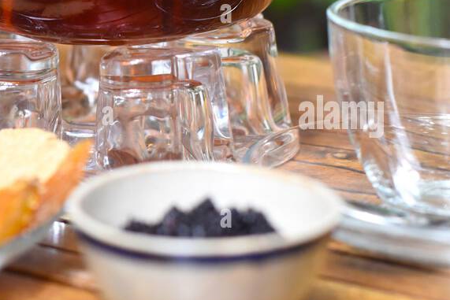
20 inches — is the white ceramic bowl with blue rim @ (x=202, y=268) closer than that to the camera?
no
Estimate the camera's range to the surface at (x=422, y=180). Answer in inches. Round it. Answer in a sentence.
In camera coordinates, the surface at (x=422, y=180) has a depth of 29 inches.
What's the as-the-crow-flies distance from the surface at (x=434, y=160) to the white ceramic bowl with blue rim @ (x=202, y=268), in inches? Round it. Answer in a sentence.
Going straight from the surface at (x=434, y=160) to the white ceramic bowl with blue rim @ (x=202, y=268) covers 6 inches.
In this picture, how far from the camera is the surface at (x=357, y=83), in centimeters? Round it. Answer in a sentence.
The surface at (x=357, y=83) lies at roughly 73 centimeters from the camera.
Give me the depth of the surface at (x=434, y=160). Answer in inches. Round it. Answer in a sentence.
The z-distance from the camera to the surface at (x=434, y=160) is 29 inches.
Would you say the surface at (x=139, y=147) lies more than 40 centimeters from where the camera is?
yes
